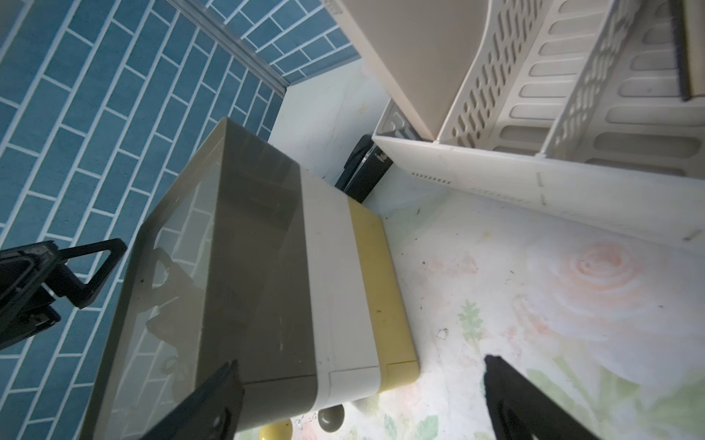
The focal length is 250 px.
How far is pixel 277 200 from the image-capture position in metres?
0.208

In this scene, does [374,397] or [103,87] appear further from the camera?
[103,87]

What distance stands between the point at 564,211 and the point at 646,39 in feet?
0.548

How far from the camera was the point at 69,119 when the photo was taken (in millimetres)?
464

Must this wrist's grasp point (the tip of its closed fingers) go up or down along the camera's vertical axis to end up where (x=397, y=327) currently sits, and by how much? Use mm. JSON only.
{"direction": "down", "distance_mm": 48}

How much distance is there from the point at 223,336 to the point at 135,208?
1.948ft

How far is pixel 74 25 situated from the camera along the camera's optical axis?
0.450 meters

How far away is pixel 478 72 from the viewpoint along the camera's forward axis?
0.742ft

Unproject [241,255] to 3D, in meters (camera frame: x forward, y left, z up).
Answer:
(0.163, 0.075, -0.017)

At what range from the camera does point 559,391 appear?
19.3cm

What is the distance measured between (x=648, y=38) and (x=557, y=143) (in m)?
0.156

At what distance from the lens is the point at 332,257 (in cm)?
23.1

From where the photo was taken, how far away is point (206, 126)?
62.2 centimetres

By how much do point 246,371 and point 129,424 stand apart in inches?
4.05

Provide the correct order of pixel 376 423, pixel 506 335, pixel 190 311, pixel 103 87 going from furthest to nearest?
pixel 103 87 > pixel 376 423 > pixel 506 335 > pixel 190 311

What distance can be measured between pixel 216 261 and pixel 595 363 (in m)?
0.277

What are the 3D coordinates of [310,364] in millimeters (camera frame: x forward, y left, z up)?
(168, 30, -86)

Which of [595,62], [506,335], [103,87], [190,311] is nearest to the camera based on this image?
[190,311]

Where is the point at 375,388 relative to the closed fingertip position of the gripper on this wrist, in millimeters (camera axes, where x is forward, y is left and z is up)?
(113, -16, -75)

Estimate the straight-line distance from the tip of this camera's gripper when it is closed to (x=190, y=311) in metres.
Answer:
0.112

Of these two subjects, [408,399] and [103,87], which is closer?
[408,399]

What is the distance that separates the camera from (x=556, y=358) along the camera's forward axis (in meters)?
0.199

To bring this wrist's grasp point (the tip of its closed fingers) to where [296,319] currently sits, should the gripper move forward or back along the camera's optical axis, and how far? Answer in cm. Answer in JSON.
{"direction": "forward", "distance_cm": 7.9}

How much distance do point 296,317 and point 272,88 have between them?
0.725 m

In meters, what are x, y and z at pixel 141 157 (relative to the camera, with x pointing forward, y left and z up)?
(0.544, 0.470, 0.145)

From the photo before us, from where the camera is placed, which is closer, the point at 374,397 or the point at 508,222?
the point at 508,222

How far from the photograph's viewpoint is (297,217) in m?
0.216
